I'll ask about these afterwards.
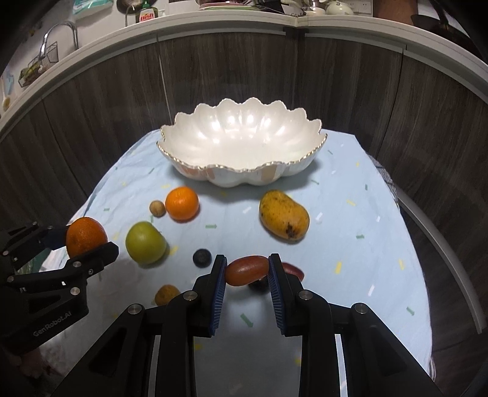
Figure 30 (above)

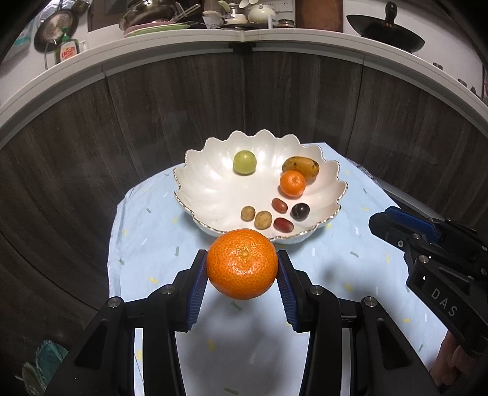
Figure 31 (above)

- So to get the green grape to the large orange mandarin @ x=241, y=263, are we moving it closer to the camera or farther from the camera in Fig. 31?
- closer
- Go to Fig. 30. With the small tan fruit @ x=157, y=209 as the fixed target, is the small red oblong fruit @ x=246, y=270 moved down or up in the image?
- up
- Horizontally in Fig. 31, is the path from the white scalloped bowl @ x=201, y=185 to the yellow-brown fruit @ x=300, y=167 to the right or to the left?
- right
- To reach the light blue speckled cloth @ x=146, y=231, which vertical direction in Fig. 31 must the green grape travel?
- down
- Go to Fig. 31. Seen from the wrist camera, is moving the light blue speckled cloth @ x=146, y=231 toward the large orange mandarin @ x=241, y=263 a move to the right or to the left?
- right
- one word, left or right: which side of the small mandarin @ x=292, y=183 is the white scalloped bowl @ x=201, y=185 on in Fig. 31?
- left
